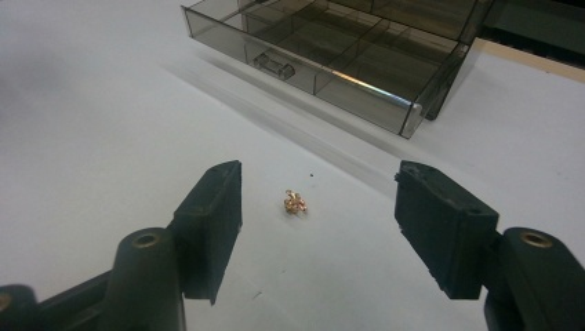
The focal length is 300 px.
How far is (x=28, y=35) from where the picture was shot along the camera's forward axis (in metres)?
0.344

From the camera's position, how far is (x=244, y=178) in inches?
8.51

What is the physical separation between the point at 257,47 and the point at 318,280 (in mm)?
181

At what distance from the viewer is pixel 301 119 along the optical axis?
0.263 metres

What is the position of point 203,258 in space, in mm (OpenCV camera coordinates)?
(-20, 21, 68)

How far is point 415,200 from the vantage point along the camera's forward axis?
8.7 centimetres

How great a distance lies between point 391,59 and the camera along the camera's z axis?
0.829 ft

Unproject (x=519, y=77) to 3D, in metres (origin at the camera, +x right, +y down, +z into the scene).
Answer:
(0.246, -0.094, 0.321)

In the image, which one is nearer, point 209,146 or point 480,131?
point 209,146

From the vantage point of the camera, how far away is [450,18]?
0.690ft

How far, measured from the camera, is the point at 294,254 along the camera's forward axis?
17.9 centimetres

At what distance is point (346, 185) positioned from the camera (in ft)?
0.707

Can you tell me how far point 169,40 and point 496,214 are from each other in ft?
1.231

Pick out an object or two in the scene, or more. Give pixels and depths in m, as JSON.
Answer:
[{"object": "tiny coppery-gold metal trinket", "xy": [295, 202], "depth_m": 0.198}, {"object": "plain white table sheet", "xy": [102, 124], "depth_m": 0.248}]

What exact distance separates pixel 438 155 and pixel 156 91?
0.839ft

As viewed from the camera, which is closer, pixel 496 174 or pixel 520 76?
pixel 496 174

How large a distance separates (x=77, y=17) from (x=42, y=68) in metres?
0.124
